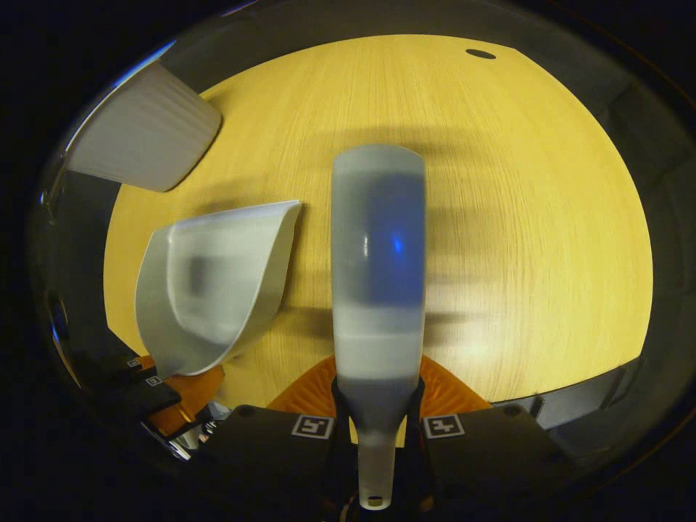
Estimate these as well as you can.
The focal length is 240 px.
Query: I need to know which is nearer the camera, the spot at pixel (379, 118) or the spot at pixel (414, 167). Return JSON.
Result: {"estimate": "spot at pixel (414, 167)"}
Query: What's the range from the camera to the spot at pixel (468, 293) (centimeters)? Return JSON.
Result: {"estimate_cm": 15.9}
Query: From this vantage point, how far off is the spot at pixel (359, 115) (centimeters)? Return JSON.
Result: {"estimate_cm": 20.0}
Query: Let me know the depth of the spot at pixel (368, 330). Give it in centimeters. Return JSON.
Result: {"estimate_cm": 8.3}
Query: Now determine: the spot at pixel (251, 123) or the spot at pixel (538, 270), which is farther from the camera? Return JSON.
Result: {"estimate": "spot at pixel (251, 123)"}
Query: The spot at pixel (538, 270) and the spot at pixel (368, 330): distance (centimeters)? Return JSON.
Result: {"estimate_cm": 15.5}
